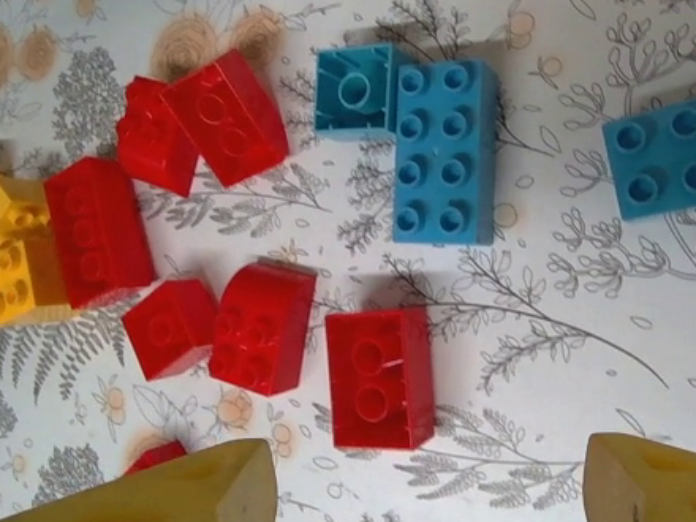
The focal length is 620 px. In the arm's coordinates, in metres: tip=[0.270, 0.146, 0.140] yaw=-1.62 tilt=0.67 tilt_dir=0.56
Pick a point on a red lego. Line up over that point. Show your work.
Red lego: pixel (380, 355)
Spot straight below the gripper: (582, 363)
Error right in the picture ≈ -0.065 m
Error up in the picture ≈ 0.004 m
Picture right, in the arm's axes = (cos(yaw), sin(yaw)) = (cos(-1.62), sin(-1.62)) = (-0.049, -0.999)
Picture up, in the arm's axes = (-sin(yaw), cos(yaw)) = (0.999, -0.049)
Move = error right × picture right + error up × picture up = -0.065 × (-0.049, -0.999) + 0.004 × (0.999, -0.049) = (0.007, 0.065) m
Target = tip + move = (0.270, 0.146) + (0.007, 0.065) = (0.277, 0.211) m
Length of the move = √(0.007² + 0.065²) = 0.065 m
Lined up before the move (within 0.02 m)? 0.065 ≥ 0.02, so no
